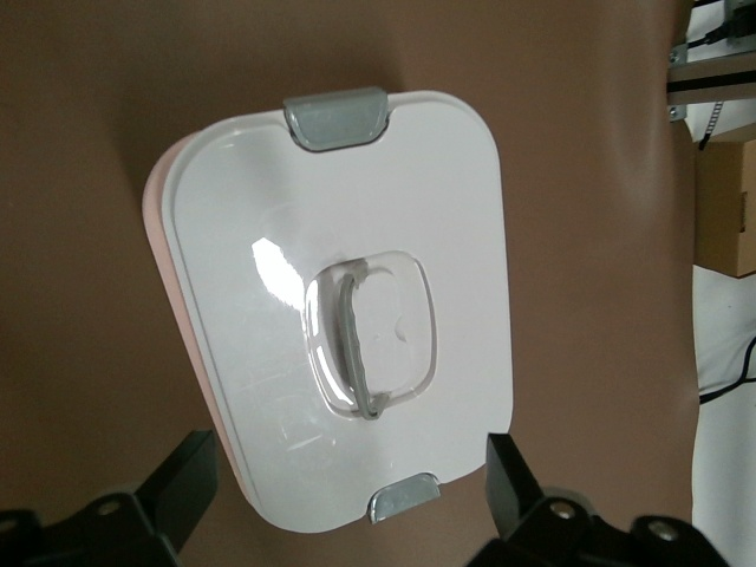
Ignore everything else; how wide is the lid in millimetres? Just about 247 mm.
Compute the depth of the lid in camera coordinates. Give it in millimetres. The depth is 316 mm.
